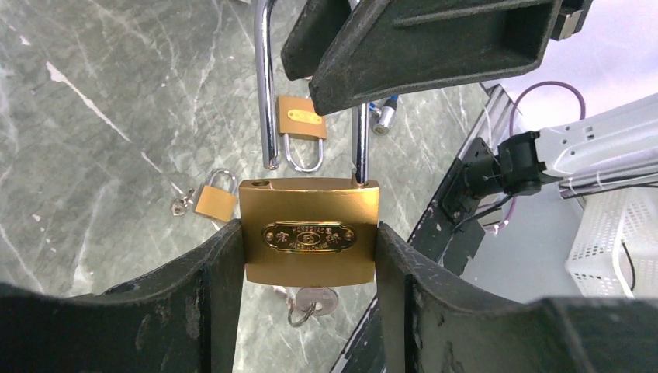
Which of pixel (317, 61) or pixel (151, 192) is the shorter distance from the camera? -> Pixel (317, 61).
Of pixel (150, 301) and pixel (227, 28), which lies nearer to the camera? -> Pixel (150, 301).
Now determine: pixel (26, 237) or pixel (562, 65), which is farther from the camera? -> Pixel (562, 65).
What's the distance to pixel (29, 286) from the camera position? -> About 271 mm.
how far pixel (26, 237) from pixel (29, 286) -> About 40 mm.
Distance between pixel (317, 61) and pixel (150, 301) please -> About 109 mm.
